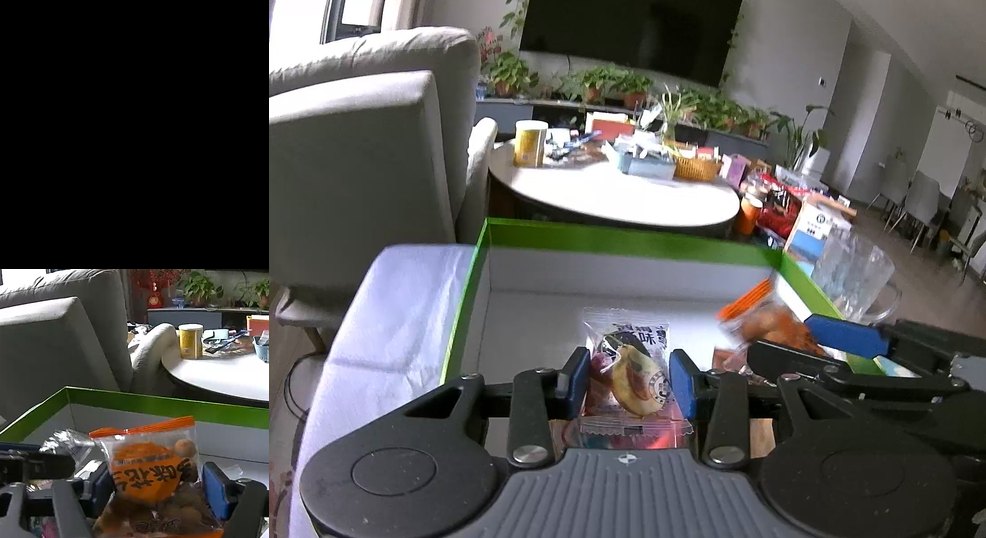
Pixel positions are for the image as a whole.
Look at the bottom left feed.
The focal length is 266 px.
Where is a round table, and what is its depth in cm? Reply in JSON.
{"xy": [248, 381], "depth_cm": 72.9}
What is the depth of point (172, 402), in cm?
28.8
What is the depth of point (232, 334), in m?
1.07
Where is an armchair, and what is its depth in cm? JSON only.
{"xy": [41, 338], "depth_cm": 51.6}
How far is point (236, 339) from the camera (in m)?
1.02
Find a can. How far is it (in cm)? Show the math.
Position in the image: (191, 342)
Edge pixels: (190, 324), (190, 359)
Span in the image = 359 - 324 = 35 px
True span ≈ 12.6 cm
Distance from the camera = focal length * true span / span in the image = 266 * 12.6 / 35 = 95.8 cm
